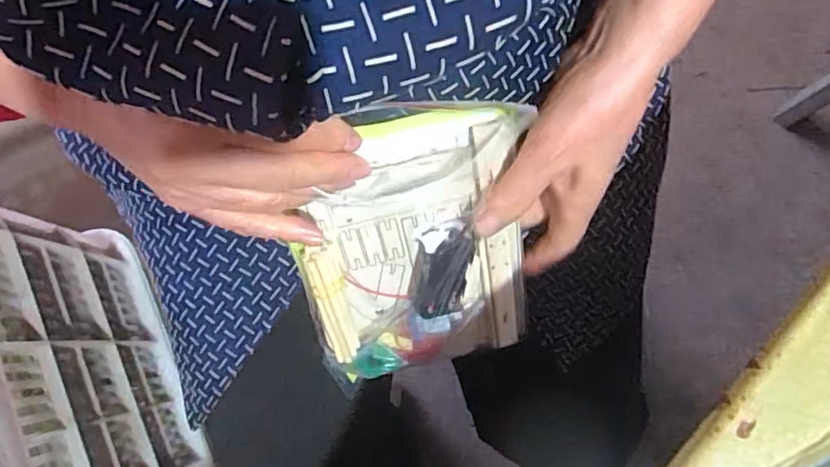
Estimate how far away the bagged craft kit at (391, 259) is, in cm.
36.5
